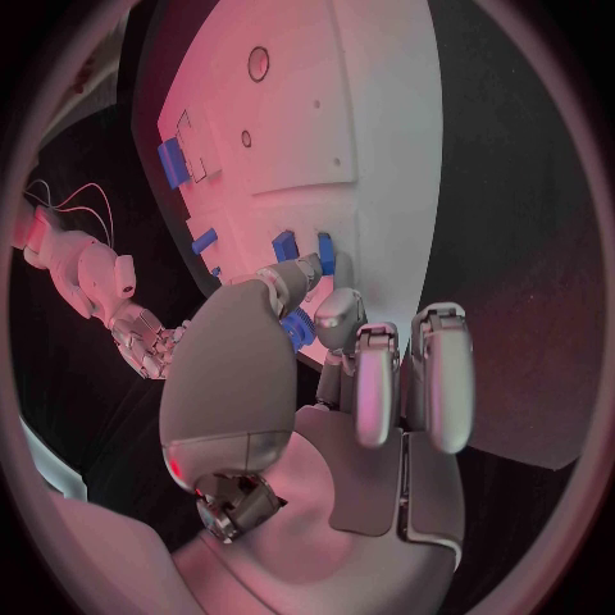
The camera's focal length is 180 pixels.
1. What's the depth of the small blue peg @ (297, 327) in this frame? Not visible? Then just say "unknown".
That's 228 mm.
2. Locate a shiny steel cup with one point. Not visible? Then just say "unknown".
unknown
